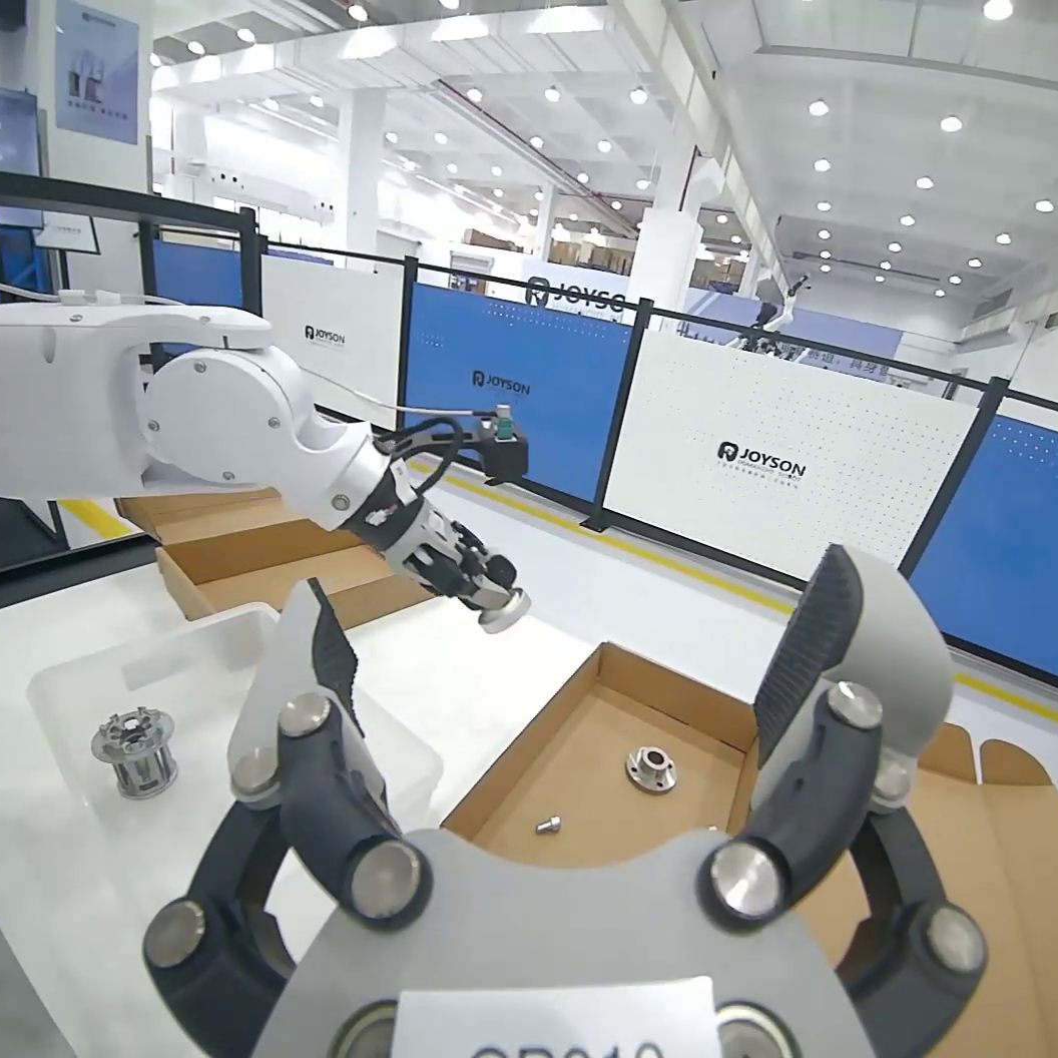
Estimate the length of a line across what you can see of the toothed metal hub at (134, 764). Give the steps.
Physical span ≈ 7.0 cm
Endpoints: (131, 711), (137, 799)
Apparent span = sqrt((137 - 131)^2 + (799 - 711)^2) = 88 px
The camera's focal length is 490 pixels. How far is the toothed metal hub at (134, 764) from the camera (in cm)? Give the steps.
Depth = focal length * physical span / apparent span = 490 * 7.0 / 88 = 39.0 cm
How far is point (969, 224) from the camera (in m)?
4.144
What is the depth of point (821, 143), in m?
3.618
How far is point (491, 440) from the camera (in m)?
0.372
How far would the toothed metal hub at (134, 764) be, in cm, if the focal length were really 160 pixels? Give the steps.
Depth = focal length * physical span / apparent span = 160 * 7.0 / 88 = 12.7 cm
